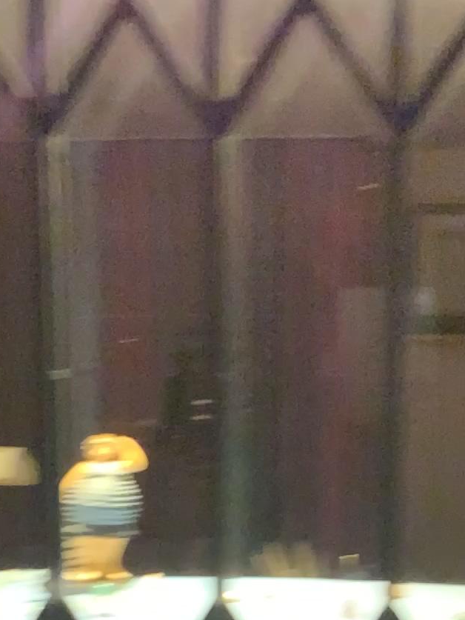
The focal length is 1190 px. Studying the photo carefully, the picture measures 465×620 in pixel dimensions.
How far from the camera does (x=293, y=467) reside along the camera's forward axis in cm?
435

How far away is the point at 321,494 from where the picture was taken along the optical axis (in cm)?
443

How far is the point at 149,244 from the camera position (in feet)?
14.4

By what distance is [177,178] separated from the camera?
14.4 ft

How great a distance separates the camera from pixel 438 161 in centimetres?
469

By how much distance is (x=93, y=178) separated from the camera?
442 centimetres

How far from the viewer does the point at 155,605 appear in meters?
1.24

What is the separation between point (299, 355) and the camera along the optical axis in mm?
4330

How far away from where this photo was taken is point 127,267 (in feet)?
14.4
